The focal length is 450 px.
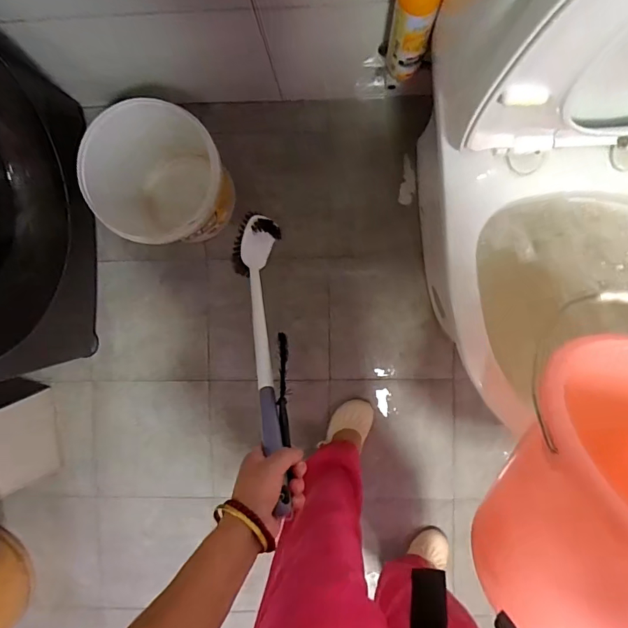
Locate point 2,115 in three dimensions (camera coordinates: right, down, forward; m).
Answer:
(-0.562, -0.359, 0.810)

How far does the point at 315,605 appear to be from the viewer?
0.545m

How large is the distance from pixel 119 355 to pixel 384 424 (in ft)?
2.343

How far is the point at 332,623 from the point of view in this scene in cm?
53.0

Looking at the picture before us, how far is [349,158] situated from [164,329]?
64.9 centimetres

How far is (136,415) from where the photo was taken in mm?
1206

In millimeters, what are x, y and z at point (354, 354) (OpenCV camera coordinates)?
(102, 102, 1135)

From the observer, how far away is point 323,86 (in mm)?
1055

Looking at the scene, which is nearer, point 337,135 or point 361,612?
point 361,612

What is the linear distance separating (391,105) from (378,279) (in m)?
0.408

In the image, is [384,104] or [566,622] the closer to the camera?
[566,622]

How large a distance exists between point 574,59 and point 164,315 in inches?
39.94

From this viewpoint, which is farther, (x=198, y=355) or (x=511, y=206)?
(x=198, y=355)

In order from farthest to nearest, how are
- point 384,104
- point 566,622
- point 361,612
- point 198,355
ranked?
point 198,355, point 384,104, point 361,612, point 566,622

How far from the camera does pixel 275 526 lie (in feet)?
1.413

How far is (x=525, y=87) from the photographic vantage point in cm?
47.9

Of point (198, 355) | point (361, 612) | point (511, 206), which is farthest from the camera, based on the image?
point (198, 355)

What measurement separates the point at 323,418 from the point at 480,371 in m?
0.518

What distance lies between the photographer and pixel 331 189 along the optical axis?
3.762ft

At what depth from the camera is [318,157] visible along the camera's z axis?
1143 mm

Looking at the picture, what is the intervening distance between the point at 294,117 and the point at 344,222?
0.292 meters

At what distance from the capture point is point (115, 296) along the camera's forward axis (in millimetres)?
1184

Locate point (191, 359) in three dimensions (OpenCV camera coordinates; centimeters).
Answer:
(-32.0, 11.8, 117.1)
